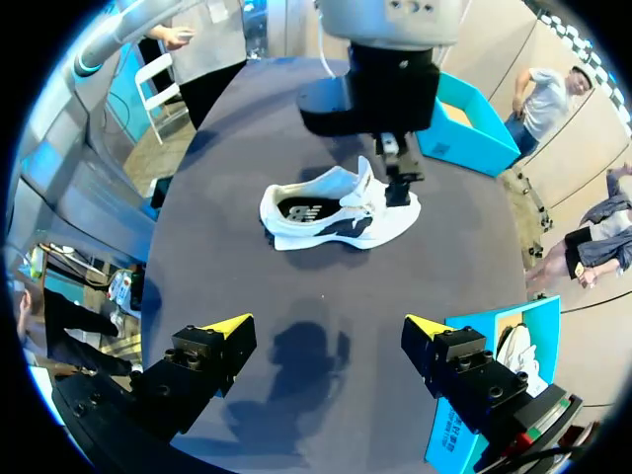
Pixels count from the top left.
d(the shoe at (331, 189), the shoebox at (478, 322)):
42.0 centimeters.
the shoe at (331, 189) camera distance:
33.7 centimeters.
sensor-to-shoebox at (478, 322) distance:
34.9 centimeters.
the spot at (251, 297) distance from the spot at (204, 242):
14.9 centimeters.
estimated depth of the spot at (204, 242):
36.1 centimeters.
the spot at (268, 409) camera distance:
27.3 centimeters.
